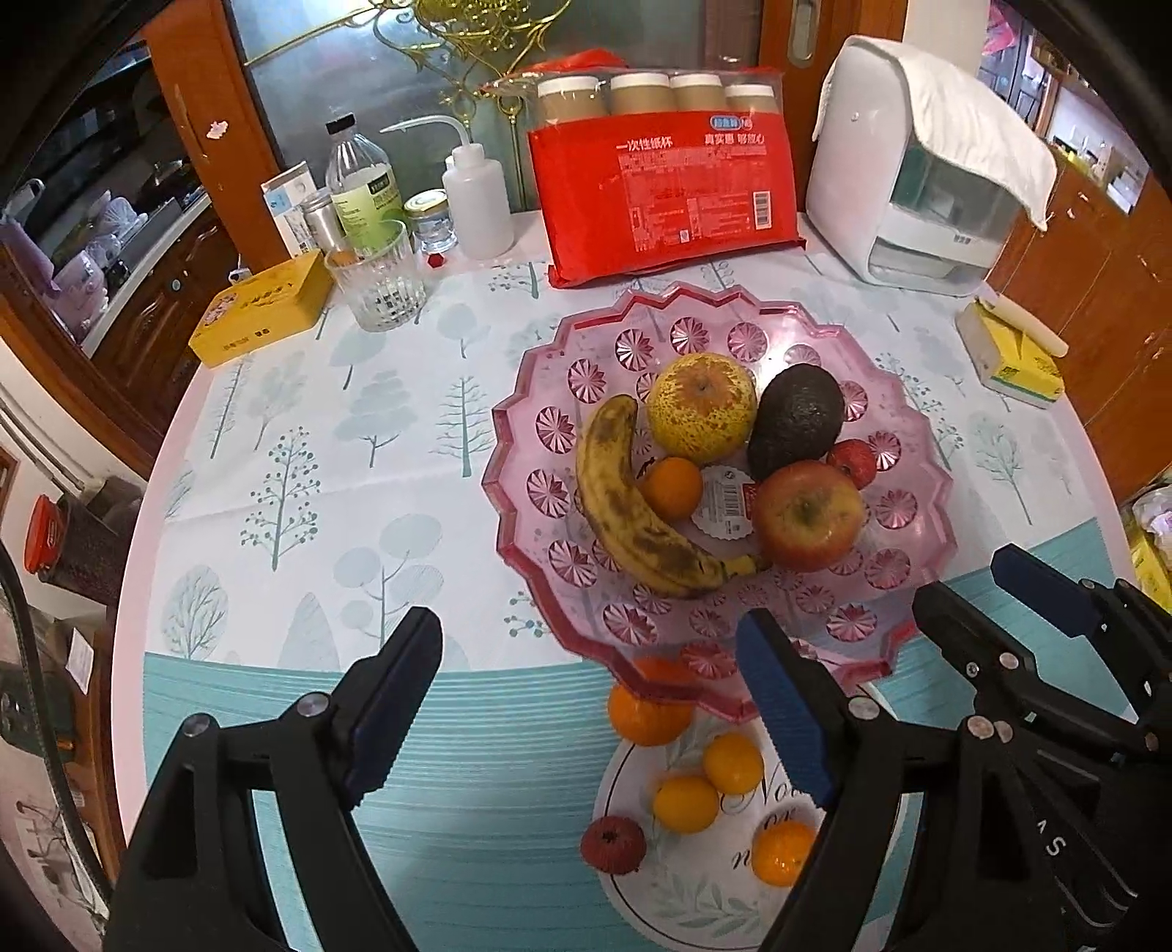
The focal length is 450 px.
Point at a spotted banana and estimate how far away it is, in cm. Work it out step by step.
Pixel: (623, 506)
Endpoints: (582, 427), (712, 591)
Size in the image = √((712 - 582)² + (591 - 427)²) = 209 px
True size ≈ 11.8 cm
Depth = focal length × true size / size in the image = 450 × 11.8 / 209 = 25.4 cm
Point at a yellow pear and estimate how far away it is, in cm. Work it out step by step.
Pixel: (702, 407)
Endpoints: (652, 389), (752, 425)
Size in the image = √((752 - 652)² + (425 - 389)²) = 106 px
True size ≈ 6.5 cm
Depth = focal length × true size / size in the image = 450 × 6.5 / 106 = 27.6 cm
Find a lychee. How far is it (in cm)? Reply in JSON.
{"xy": [854, 463], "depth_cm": 23.9}
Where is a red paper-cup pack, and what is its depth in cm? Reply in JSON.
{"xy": [667, 198], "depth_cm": 33.5}
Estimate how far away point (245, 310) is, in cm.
36.9
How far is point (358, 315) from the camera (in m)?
0.37
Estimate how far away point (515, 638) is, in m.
0.26
